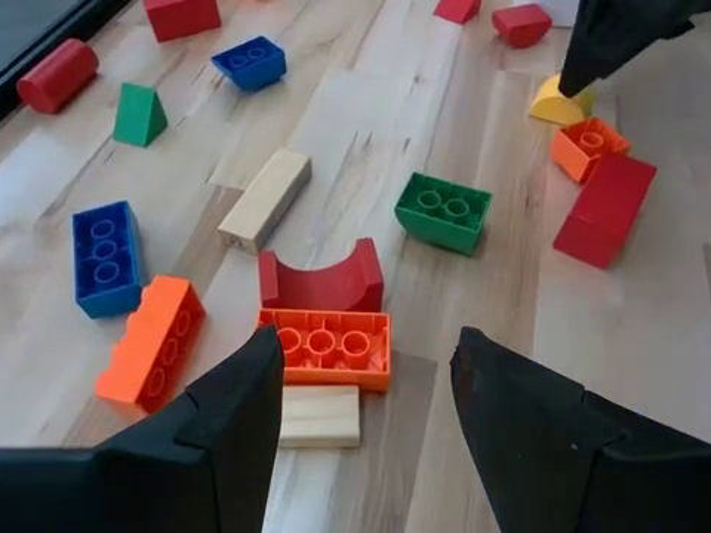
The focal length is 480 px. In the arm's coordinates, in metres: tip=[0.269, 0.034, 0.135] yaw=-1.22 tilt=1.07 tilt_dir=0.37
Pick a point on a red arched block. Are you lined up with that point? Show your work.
Red arched block: pixel (341, 287)
Where the gripper would land if it went straight down: (358, 508)
Offset right in the image: about -0.004 m
Offset up in the image: about 0.100 m
Image right, in the arm's axes = (cos(yaw), sin(yaw)) = (cos(-1.22), sin(-1.22)) = (0.344, -0.939)
Image up, in the arm's axes = (-sin(yaw), cos(yaw)) = (0.939, 0.344)
Move = offset right * image right + offset up * image up = -0.004 * (0.344, -0.939) + 0.100 * (0.939, 0.344) = (0.093, 0.038) m
New position = tip + move = (0.269, 0.034) + (0.093, 0.038) = (0.362, 0.072) m
Distance to move = sqrt(0.093^2 + 0.038^2) = 0.100 m
Lined up (within 0.02 m)? 0.100 >= 0.02, so no
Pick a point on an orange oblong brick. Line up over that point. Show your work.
Orange oblong brick: pixel (137, 379)
Where the gripper would land if it went straight down: (358, 508)
Offset right in the image: about -0.094 m
Offset up in the image: about 0.043 m
Image right, in the arm's axes = (cos(yaw), sin(yaw)) = (cos(-1.22), sin(-1.22)) = (0.344, -0.939)
Image up, in the arm's axes = (-sin(yaw), cos(yaw)) = (0.939, 0.344)
Move = offset right * image right + offset up * image up = -0.094 * (0.344, -0.939) + 0.043 * (0.939, 0.344) = (0.008, 0.103) m
New position = tip + move = (0.269, 0.034) + (0.008, 0.103) = (0.277, 0.137) m
Distance to move = sqrt(0.008^2 + 0.103^2) = 0.103 m
Lined up before the move (within 0.02 m)? 0.103 >= 0.02, so no
